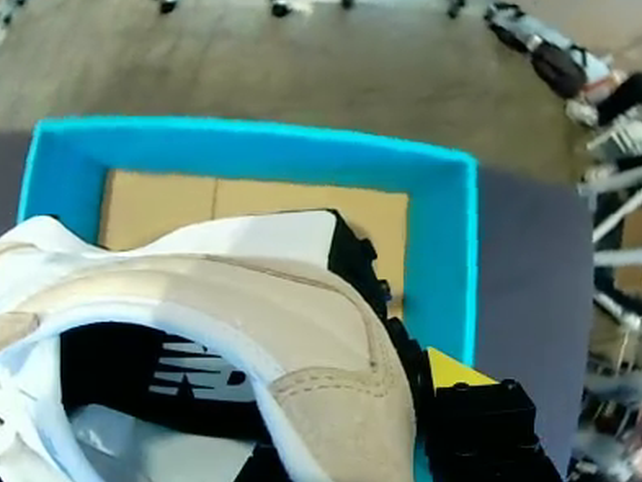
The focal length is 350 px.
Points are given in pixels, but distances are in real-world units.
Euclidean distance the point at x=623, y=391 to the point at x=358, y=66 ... 157.9 cm
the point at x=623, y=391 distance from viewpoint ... 76.6 cm
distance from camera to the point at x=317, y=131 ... 23.0 cm
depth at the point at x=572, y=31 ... 120.4 cm
